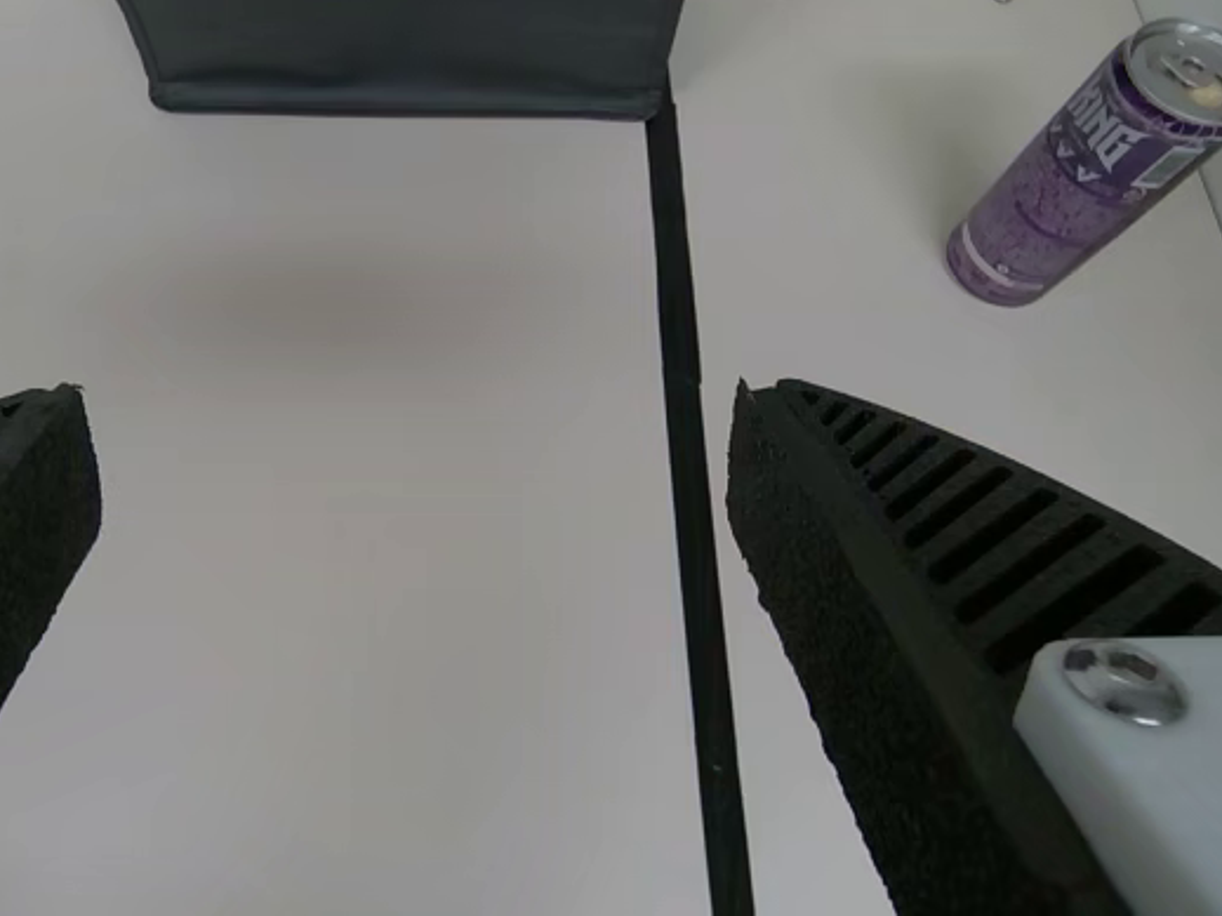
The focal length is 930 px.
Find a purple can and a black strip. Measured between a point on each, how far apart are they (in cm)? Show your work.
Purple can: pixel (1150, 116), depth ≈ 36.3 cm
Black strip: pixel (669, 203), depth ≈ 51.6 cm
Gap across the image ≈ 16.1 cm
Depth gap = 51.6 − 36.3 = 15.3 cm
Total distance = √(gap across the image² + depth gap²) = √(16.1² + 15.3²) = 22.2 cm
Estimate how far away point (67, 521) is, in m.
0.105
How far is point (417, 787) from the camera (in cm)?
39.1
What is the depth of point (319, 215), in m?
0.510
